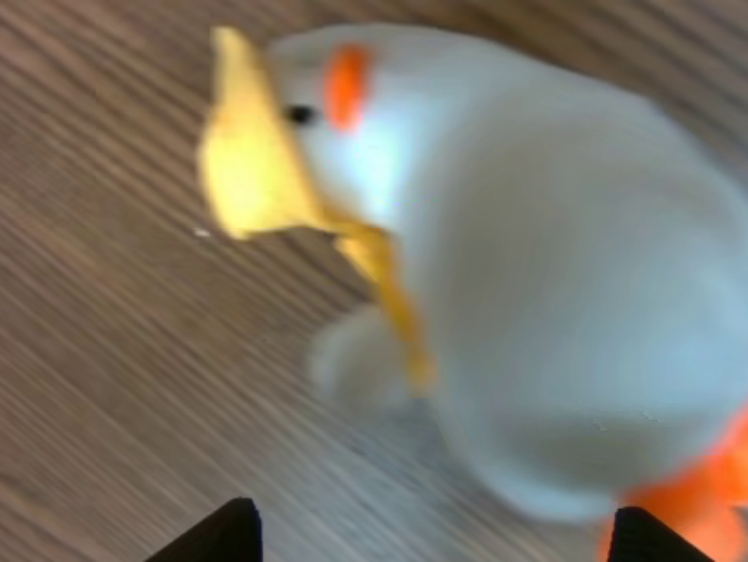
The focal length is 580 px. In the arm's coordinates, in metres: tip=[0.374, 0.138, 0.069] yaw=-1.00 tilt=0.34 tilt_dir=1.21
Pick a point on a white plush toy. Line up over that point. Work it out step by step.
White plush toy: pixel (565, 251)
Where the gripper would land: (491, 392)
Error right in the picture ≈ 0.019 m
Error up in the picture ≈ 0.045 m
Picture right, in the arm's axes = (cos(yaw), sin(yaw)) = (cos(-1.00), sin(-1.00)) = (0.540, -0.841)
Picture up, in the arm's axes = (-sin(yaw), cos(yaw)) = (0.841, 0.540)
Move = error right · picture right + error up · picture up = 0.019 · (0.540, -0.841) + 0.045 · (0.841, 0.540) = (0.048, 0.008) m
New position = tip + move = (0.374, 0.138) + (0.048, 0.008) = (0.422, 0.146) m
Distance to move = √(0.048² + 0.008²) = 0.049 m
Lined up before the move (within 0.02 m)? 0.049 ≥ 0.02, so no
